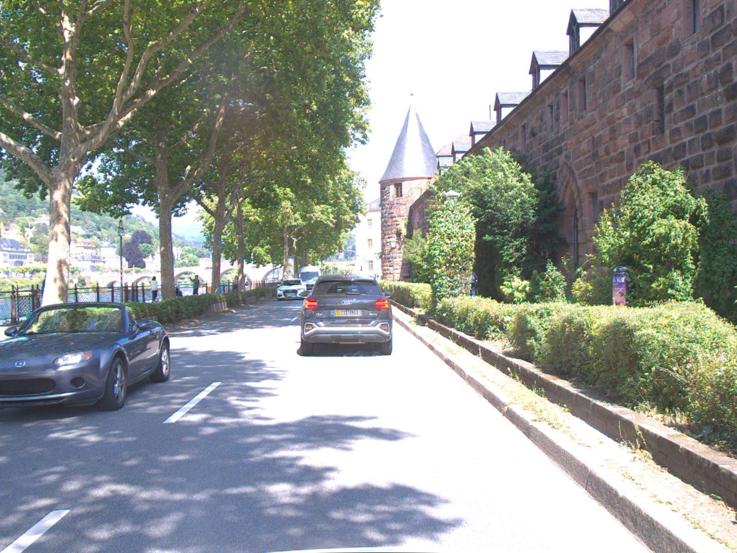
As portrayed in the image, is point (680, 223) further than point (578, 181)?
No

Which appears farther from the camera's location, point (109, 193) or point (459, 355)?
point (109, 193)

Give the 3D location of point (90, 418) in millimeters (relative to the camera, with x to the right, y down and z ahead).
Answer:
(-3076, 1497, 8251)

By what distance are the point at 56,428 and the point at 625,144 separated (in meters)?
19.5

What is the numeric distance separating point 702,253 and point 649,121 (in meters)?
7.22

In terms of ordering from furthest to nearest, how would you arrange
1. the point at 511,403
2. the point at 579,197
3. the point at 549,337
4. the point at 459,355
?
1. the point at 579,197
2. the point at 459,355
3. the point at 549,337
4. the point at 511,403

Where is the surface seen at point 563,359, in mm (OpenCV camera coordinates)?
(2309, 938, 8798)

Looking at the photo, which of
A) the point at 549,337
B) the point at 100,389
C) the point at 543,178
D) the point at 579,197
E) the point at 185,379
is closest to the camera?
the point at 100,389

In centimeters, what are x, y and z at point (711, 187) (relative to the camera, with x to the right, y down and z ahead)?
(723, -179, 1559)

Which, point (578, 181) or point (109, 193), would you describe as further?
point (109, 193)

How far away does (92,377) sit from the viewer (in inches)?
340

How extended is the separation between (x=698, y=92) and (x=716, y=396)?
1505 centimetres

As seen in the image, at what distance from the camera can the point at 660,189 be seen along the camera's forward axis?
16114 mm

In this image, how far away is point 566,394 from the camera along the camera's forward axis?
7.85 m

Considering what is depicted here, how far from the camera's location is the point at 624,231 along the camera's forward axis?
58.6ft

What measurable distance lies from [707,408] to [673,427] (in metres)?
0.30

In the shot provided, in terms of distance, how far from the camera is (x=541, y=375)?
8.86 meters

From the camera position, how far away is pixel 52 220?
833 inches

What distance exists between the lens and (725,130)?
661 inches

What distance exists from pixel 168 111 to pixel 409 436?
83.2ft

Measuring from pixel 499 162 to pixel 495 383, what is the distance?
965 inches

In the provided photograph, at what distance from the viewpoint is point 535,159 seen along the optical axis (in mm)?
33006

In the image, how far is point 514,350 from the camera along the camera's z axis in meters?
11.7
